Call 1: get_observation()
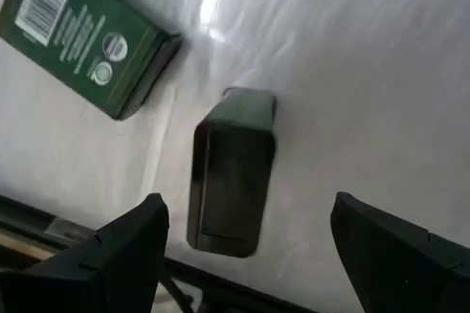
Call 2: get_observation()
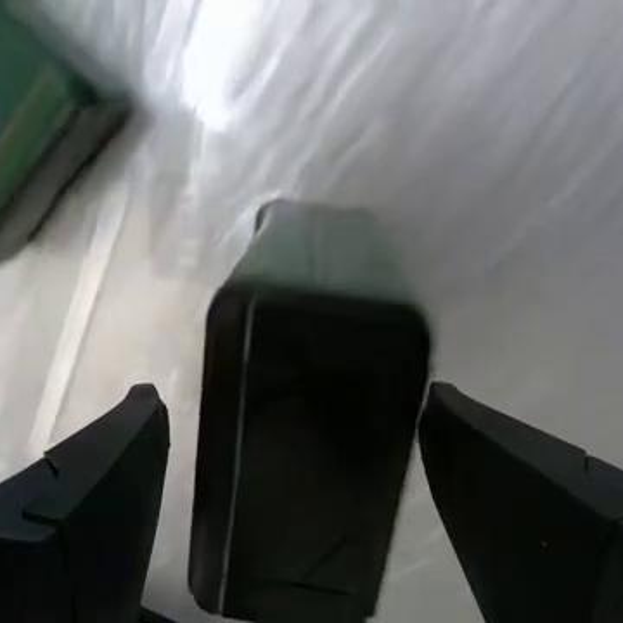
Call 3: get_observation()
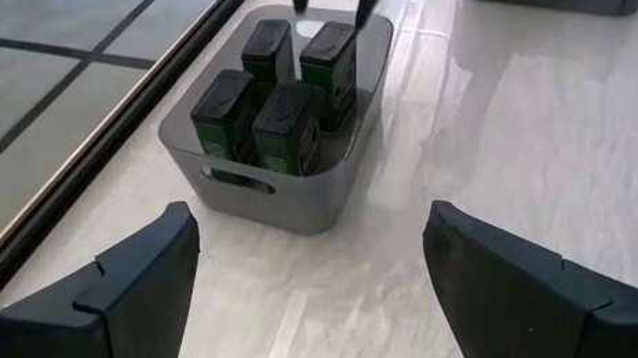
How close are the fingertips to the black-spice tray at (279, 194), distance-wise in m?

0.205

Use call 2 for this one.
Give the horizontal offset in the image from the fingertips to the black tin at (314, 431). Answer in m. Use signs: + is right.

0.002

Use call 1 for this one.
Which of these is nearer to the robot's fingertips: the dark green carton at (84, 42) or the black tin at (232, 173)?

black tin

